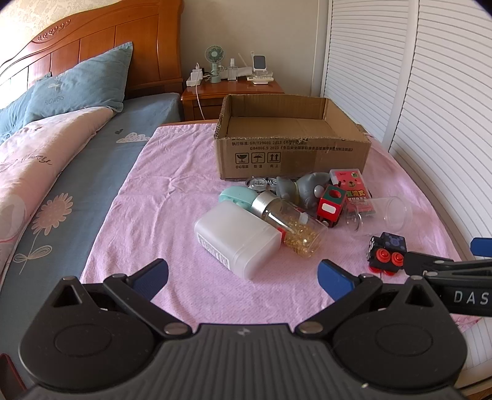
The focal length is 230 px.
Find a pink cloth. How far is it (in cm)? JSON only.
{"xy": [173, 184], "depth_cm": 36.6}
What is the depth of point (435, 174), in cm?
46.0
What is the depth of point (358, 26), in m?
0.687
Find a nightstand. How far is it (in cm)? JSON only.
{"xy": [211, 93], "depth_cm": 92.7}
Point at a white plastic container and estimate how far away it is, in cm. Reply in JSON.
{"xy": [240, 239], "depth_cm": 23.5}
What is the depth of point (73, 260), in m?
0.340
